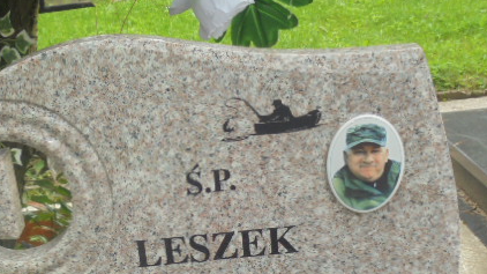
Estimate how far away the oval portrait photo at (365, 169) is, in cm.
99.8
